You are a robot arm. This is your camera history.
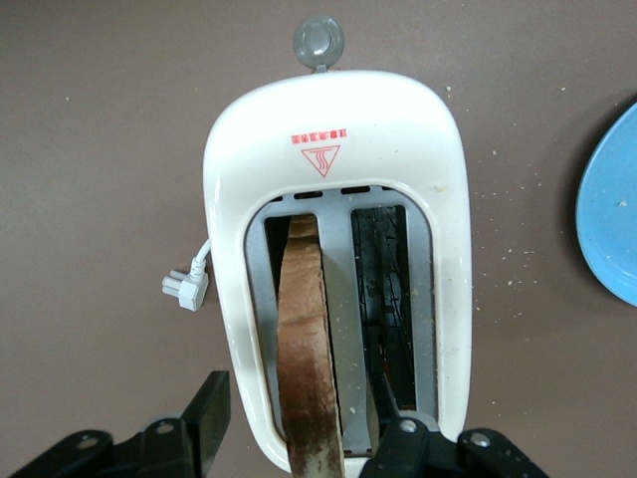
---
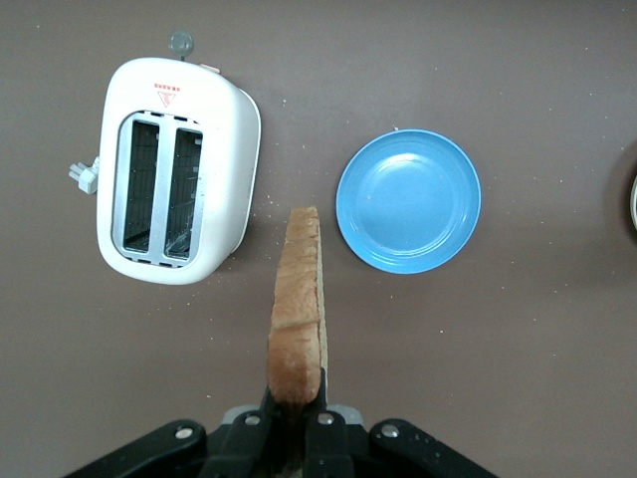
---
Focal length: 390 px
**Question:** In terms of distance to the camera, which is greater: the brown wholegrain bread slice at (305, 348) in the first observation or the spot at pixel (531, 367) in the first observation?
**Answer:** The spot at pixel (531, 367) in the first observation

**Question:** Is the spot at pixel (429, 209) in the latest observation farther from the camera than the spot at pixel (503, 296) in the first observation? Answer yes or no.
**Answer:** Yes

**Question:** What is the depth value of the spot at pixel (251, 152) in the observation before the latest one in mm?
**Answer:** 170 mm

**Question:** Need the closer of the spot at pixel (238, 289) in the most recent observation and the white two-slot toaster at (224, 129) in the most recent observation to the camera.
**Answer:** The white two-slot toaster at (224, 129) in the most recent observation

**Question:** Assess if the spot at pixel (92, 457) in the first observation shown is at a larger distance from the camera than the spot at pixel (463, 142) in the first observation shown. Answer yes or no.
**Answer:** No

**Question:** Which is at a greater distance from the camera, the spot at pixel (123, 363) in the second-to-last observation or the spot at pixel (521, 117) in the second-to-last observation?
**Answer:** The spot at pixel (123, 363) in the second-to-last observation

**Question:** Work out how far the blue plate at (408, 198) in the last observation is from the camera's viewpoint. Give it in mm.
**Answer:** 539 mm

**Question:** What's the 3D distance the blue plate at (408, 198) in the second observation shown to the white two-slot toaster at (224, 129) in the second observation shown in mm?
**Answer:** 280 mm

